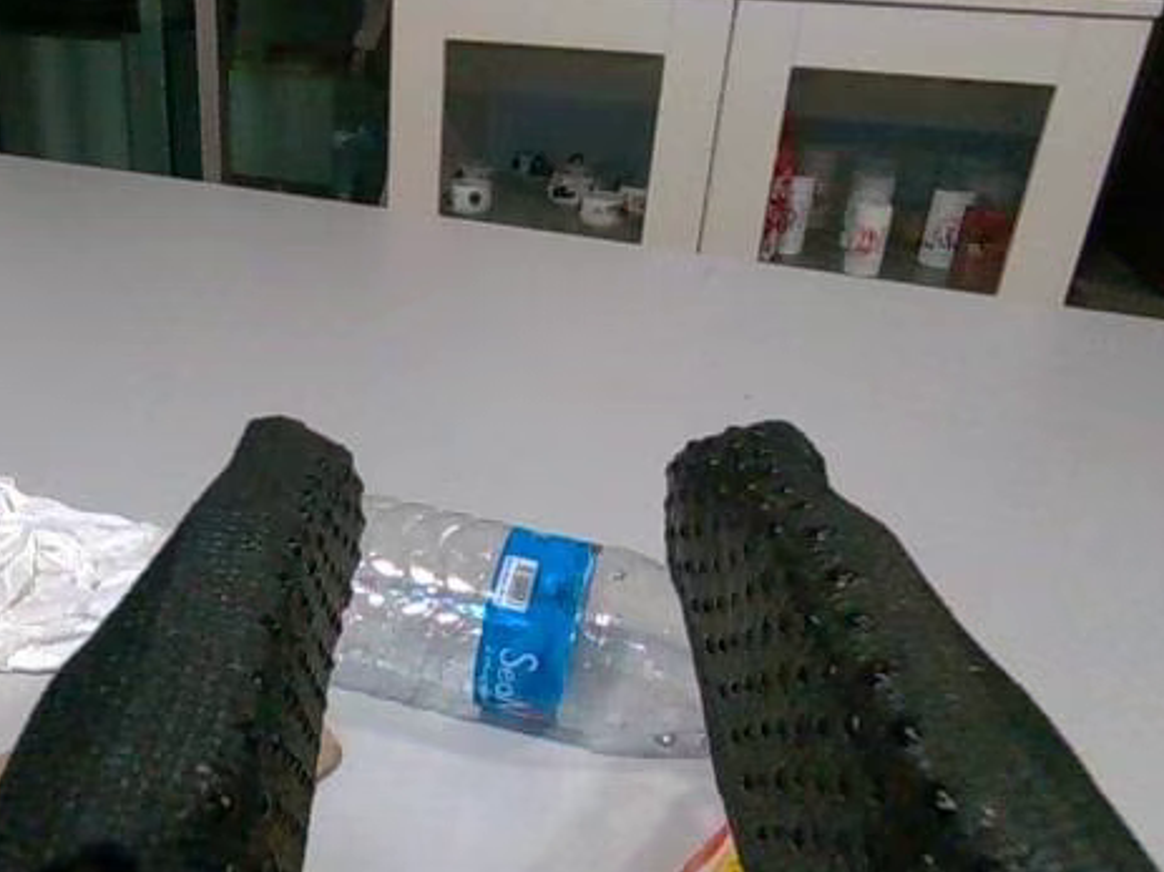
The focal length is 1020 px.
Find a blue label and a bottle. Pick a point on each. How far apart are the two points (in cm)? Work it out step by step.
Blue label: at (546, 569), depth ≈ 26.5 cm
Bottle: at (483, 619), depth ≈ 26.1 cm
Difference in the image plane ≈ 2.0 cm
Depth difference = 26.5 − 26.1 = 0.4 cm
Straight-line distance = √(difference in the image plane² + depth difference²) = √(2.0² + 0.4²) = 2.0 cm
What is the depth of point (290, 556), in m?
0.075
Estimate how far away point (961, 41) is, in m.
0.918
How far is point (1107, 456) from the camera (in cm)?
44.1
